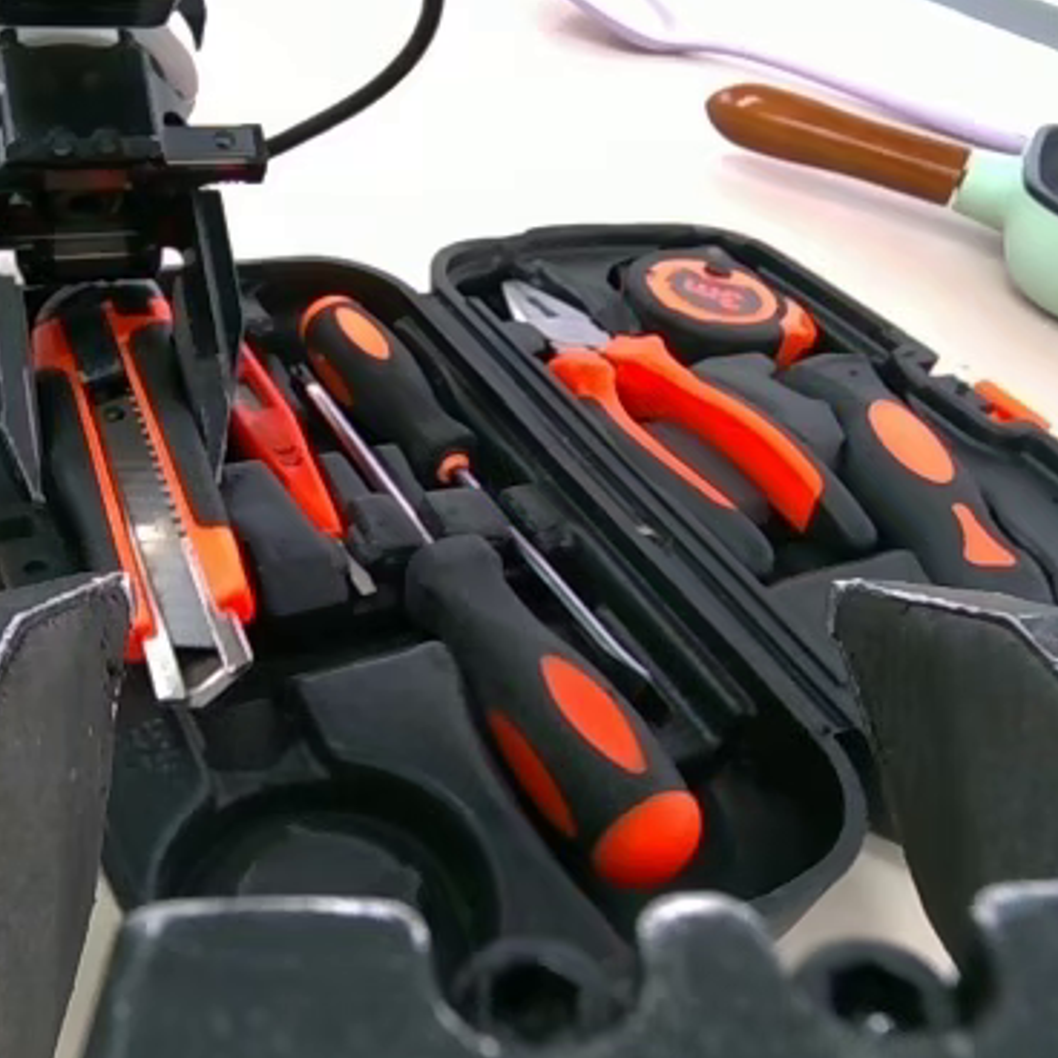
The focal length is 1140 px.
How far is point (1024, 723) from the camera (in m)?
0.074
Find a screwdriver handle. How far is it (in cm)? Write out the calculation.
Pixel: (585, 757)
Edges: (499, 747), (600, 676)
Size in the image = √((600 - 499)² + (747 - 676)²) = 123 px
True size ≈ 2.5 cm
Depth = focal length · true size / size in the image = 1140 · 2.5 / 123 = 23.2 cm
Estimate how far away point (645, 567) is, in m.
0.269
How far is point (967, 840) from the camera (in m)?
0.081
